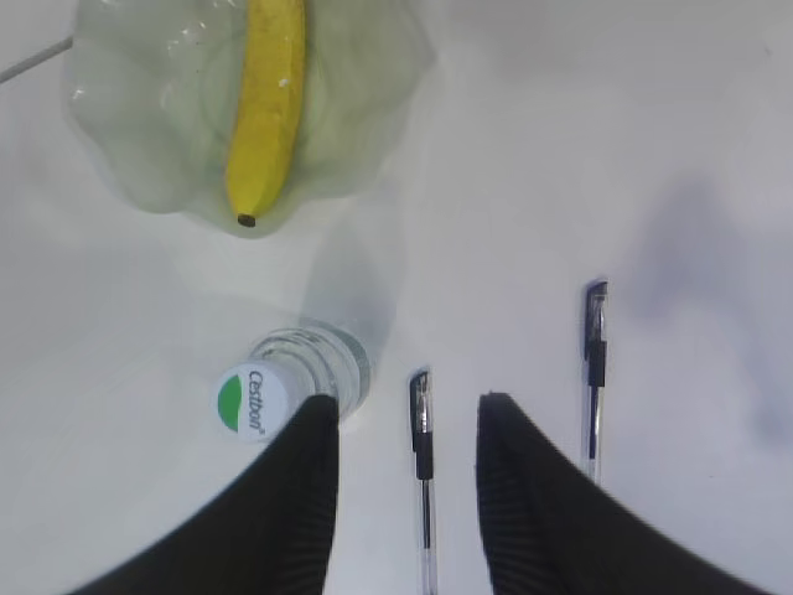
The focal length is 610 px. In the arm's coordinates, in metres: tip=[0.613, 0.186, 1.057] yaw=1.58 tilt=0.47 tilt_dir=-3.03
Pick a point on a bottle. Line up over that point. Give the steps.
Bottle: pixel (299, 365)
Spot straight below the gripper: (424, 367)
Gap right in the picture ≈ -0.053 m
Gap up in the picture ≈ 0.007 m
Picture right, in the arm's axes = (cos(yaw), sin(yaw)) = (cos(1.58), sin(1.58)) = (-0.009, 1.000)
Picture up, in the arm's axes = (-sin(yaw), cos(yaw)) = (-1.000, -0.009)
Move = gap right · picture right + gap up · picture up = -0.053 · (-0.009, 1.000) + 0.007 · (-1.000, -0.009) = (-0.007, -0.053) m
Goal = tip + move = (0.613, 0.186) + (-0.007, -0.053) = (0.606, 0.133) m
Length of the move = √((-0.007)² + (-0.053)²) = 0.053 m
Lined up to begin with (within 0.02 m)? 0.053 ≥ 0.02, so no
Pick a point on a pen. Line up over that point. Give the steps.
Pen: pixel (419, 384)
Spot straight below the gripper: (424, 367)
Gap right in the picture ≈ -0.004 m
Gap up in the picture ≈ -0.011 m
Picture right, in the arm's axes = (cos(yaw), sin(yaw)) = (cos(1.58), sin(1.58)) = (-0.009, 1.000)
Picture up, in the arm's axes = (-sin(yaw), cos(yaw)) = (-1.000, -0.009)
Move = gap right · picture right + gap up · picture up = -0.004 · (-0.009, 1.000) + (-0.011) · (-1.000, -0.009) = (0.011, -0.004) m
Goal = tip + move = (0.613, 0.186) + (0.011, -0.004) = (0.624, 0.182) m
Length of the move = √(0.011² + (-0.004)²) = 0.012 m
Lined up to begin with (within 0.02 m)? 0.012 < 0.02, so yes
